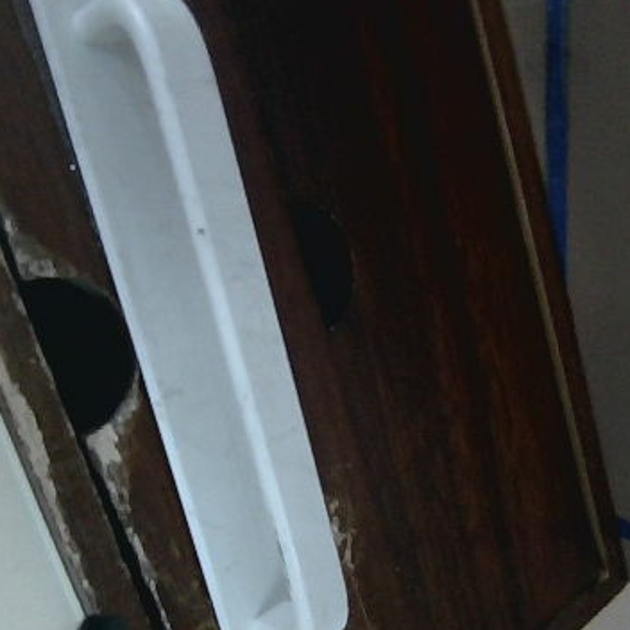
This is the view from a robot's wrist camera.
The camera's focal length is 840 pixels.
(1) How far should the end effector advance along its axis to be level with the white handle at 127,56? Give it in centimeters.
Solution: 5.7 cm.
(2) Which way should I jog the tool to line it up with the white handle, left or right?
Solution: Left.
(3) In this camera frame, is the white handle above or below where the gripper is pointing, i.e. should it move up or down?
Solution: Up.
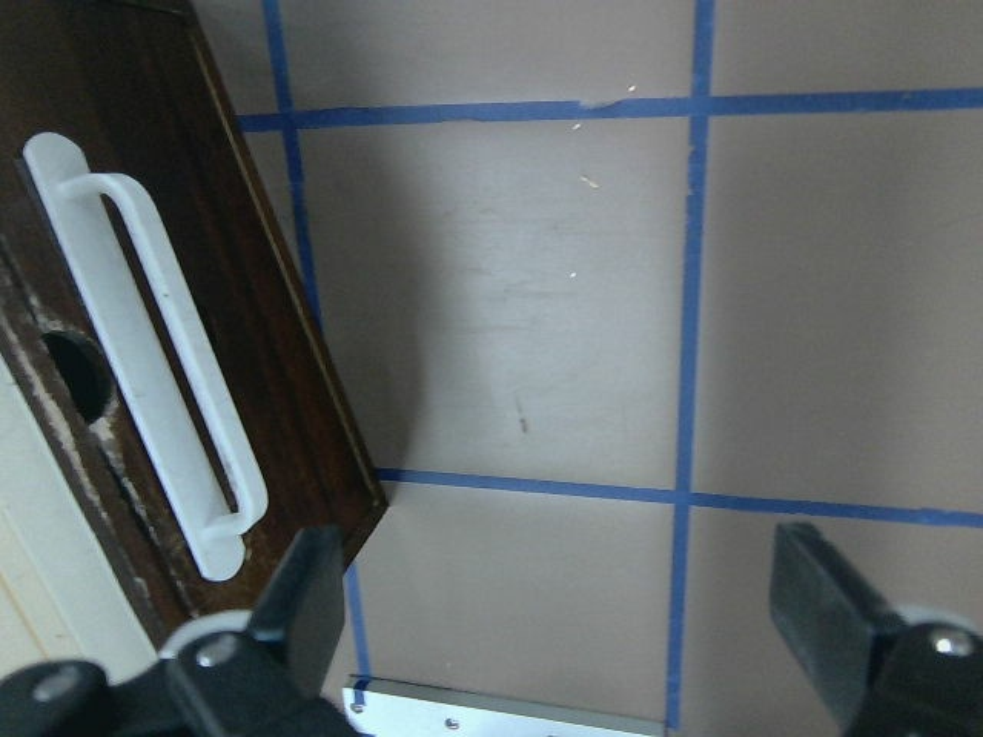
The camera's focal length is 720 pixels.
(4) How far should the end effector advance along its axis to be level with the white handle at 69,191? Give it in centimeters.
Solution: 14.3 cm.
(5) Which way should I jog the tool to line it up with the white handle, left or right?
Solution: Left.
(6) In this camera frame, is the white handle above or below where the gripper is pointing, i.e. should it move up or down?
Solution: Up.
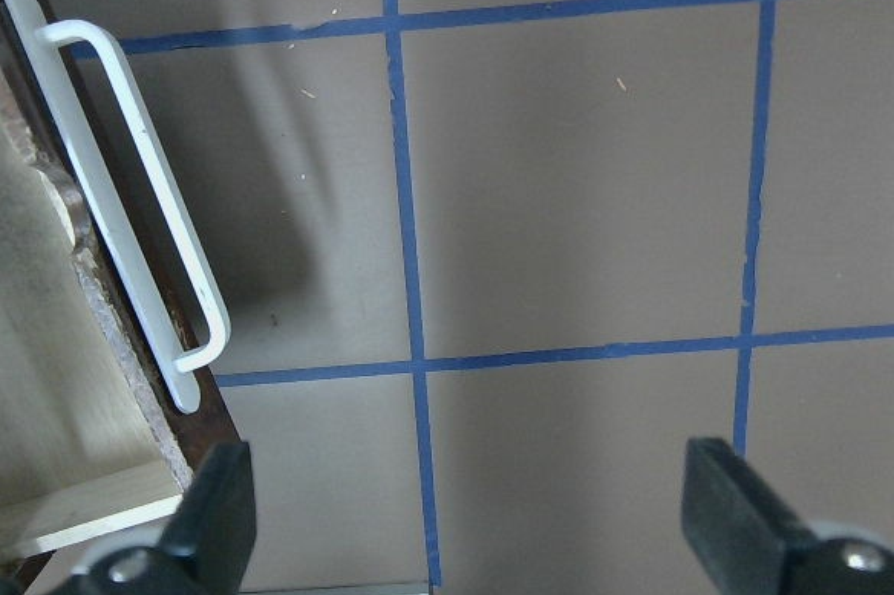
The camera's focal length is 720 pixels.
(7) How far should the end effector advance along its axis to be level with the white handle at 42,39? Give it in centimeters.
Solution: 16.7 cm.
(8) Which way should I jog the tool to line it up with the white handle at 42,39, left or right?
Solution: Left.
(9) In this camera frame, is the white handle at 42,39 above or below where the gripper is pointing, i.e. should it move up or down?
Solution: Up.
